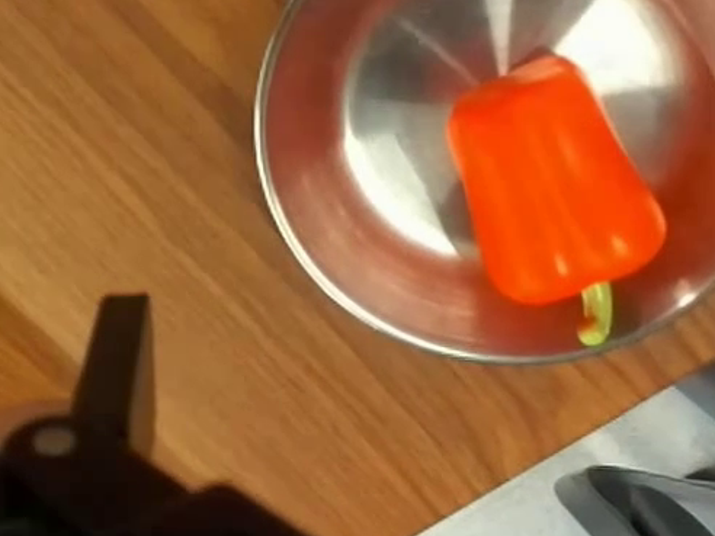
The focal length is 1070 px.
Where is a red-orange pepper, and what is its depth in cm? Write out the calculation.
Location: (563, 202)
Endpoints: (493, 80), (596, 287)
Size in pixels = sqrt((596 - 493)**2 + (287 - 80)**2) = 231 px
True size ~ 6.0 cm
Distance = focal length * true size / size in pixels = 1070 * 6.0 / 231 = 27.8 cm
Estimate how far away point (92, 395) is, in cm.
12.6
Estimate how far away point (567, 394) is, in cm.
33.6
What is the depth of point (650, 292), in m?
0.288
